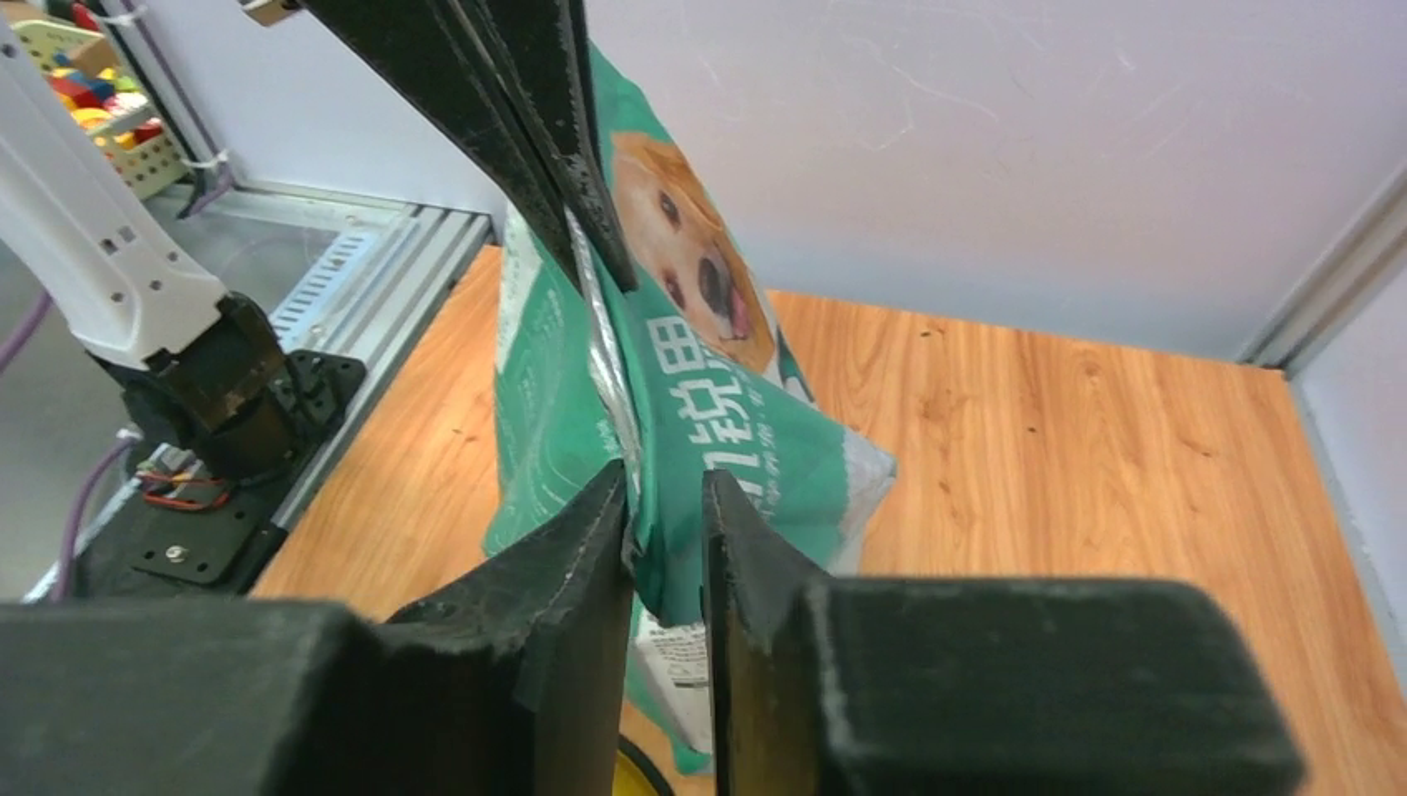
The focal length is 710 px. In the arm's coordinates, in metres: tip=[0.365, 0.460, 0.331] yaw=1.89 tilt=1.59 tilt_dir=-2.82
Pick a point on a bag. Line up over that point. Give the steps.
Bag: at (701, 407)
Spot straight below the gripper: (667, 479)
Gap right in the picture ~ 0.007 m
Gap up in the picture ~ 0.023 m
Picture right, in the arm's axes = (cos(yaw), sin(yaw)) = (cos(1.89), sin(1.89)) = (-0.314, 0.949)
Picture up, in the arm's axes = (-sin(yaw), cos(yaw)) = (-0.949, -0.314)
Move = gap right * picture right + gap up * picture up = 0.007 * (-0.314, 0.949) + 0.023 * (-0.949, -0.314) = (-0.024, -0.001) m
Target = tip + move = (0.365, 0.460) + (-0.024, -0.001) = (0.341, 0.459) m
Length of the move = sqrt((-0.024)**2 + (-0.001)**2) = 0.024 m
Lined up already (within 0.02 m)? 0.024 >= 0.02, so no
